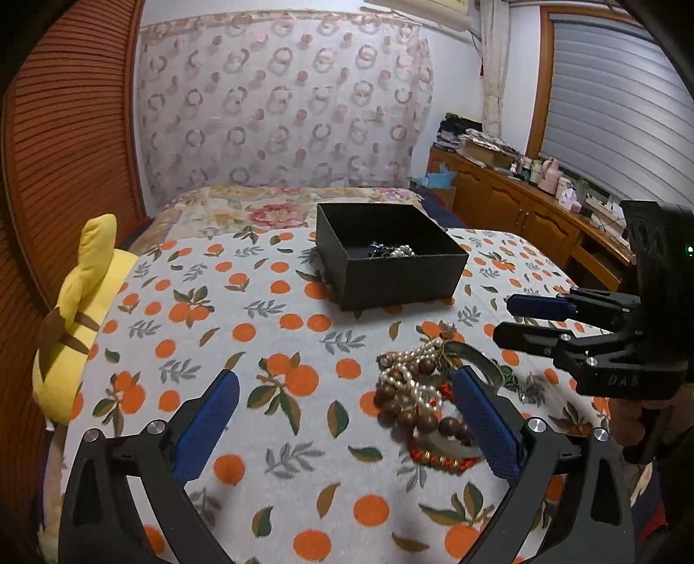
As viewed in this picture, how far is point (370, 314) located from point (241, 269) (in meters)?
0.15

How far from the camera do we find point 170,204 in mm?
1036

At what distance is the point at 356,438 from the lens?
0.15 metres

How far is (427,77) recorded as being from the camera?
5.156ft

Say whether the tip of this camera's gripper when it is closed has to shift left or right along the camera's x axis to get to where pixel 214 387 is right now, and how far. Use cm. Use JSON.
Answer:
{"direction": "left", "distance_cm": 5.2}

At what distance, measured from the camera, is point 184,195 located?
42.71 inches

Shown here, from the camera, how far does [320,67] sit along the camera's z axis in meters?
1.42

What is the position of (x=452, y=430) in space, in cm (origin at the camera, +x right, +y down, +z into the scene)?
(6.6, 8.4, 14.2)

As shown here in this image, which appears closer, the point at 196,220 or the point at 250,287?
the point at 250,287

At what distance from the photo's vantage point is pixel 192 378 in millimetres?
171

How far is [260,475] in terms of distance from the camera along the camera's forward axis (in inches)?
5.02

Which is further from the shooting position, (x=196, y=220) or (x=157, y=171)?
(x=157, y=171)

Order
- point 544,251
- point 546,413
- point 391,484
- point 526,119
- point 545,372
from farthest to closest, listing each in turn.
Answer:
point 526,119, point 544,251, point 545,372, point 546,413, point 391,484

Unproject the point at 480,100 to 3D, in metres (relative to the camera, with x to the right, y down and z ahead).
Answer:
(1.183, -1.724, 1.656)

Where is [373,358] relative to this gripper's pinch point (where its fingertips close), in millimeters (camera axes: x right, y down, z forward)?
(22, 15, 78)

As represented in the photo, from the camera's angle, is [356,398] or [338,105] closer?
[356,398]

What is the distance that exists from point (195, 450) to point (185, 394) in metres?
0.12

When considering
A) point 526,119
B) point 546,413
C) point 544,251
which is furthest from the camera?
point 526,119

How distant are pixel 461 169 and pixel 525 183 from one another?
0.52 m

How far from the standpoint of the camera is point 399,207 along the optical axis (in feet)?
1.07

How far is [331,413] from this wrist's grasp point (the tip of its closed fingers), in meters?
0.06

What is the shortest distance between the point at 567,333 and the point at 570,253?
1379 mm

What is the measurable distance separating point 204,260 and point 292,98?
188.6 centimetres

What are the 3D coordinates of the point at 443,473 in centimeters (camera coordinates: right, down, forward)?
(6.3, 11.5, 13.6)

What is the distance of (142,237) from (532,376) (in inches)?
45.21

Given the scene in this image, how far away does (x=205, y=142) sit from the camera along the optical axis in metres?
1.55

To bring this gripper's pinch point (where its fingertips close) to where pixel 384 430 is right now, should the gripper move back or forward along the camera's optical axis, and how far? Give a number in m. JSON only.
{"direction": "forward", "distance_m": 0.031}
